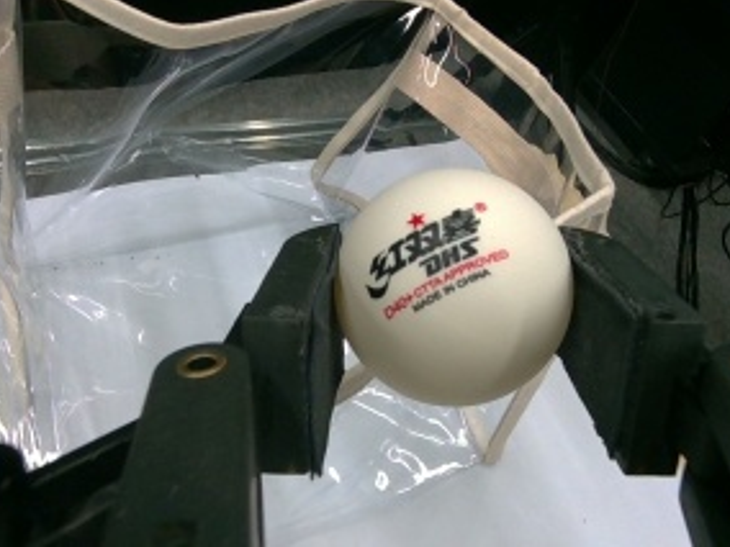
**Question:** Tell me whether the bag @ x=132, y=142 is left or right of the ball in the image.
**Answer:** left

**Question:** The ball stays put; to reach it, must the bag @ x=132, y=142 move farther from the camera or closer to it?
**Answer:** closer

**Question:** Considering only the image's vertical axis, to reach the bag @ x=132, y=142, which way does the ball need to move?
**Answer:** up

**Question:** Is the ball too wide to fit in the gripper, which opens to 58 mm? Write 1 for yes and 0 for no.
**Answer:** 0

